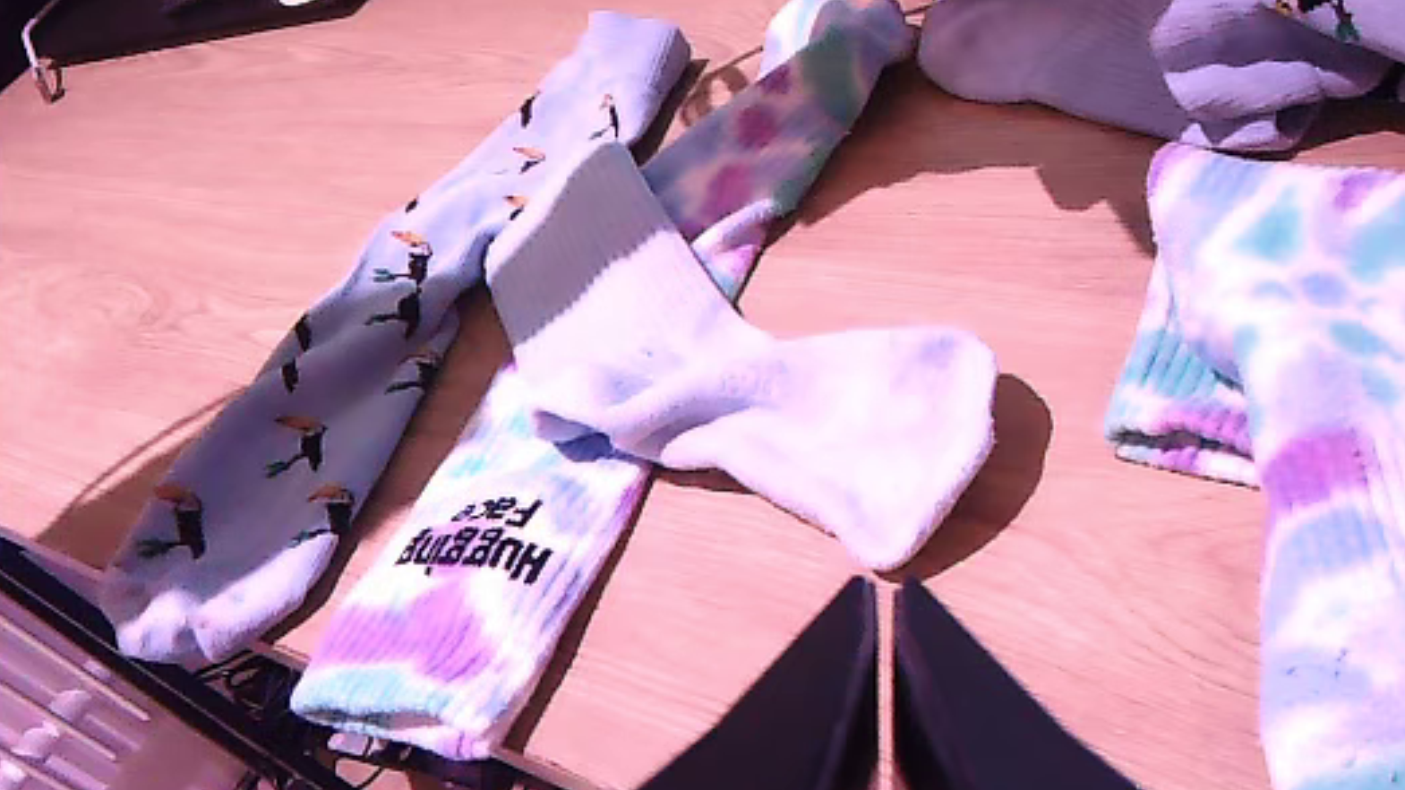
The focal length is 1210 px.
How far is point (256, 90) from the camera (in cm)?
65.3
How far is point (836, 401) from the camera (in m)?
0.32
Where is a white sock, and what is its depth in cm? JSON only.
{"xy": [742, 382], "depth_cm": 32.9}
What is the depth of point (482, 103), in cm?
55.8
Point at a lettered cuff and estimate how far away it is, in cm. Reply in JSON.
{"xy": [484, 568], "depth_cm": 33.0}
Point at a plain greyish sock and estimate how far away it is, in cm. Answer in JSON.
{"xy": [1049, 14], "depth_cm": 42.4}
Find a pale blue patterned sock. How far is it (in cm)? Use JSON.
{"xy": [366, 382], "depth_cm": 41.1}
